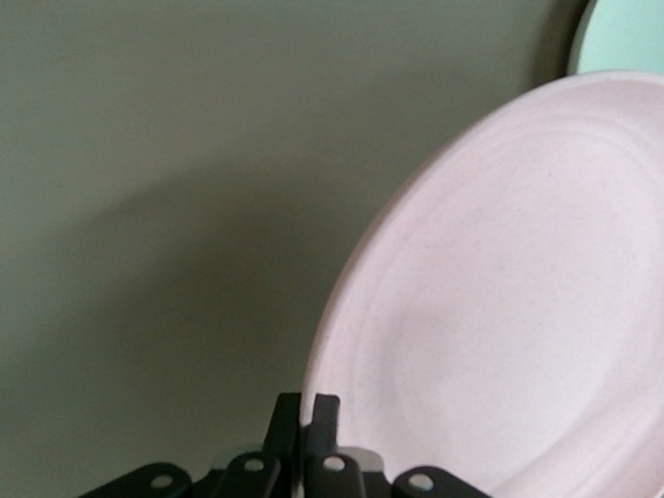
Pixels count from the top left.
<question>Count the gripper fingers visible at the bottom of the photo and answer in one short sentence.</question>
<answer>There are two gripper fingers.</answer>
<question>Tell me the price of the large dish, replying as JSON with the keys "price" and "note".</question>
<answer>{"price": null, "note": "The photo doesn't show what the dish cost, so I can't tell."}</answer>
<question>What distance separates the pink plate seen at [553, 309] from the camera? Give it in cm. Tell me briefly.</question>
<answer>Looks like 19.5 cm.</answer>
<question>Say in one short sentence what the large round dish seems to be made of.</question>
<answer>It seems to be made of a matte, speckled plastic or similar composite.</answer>
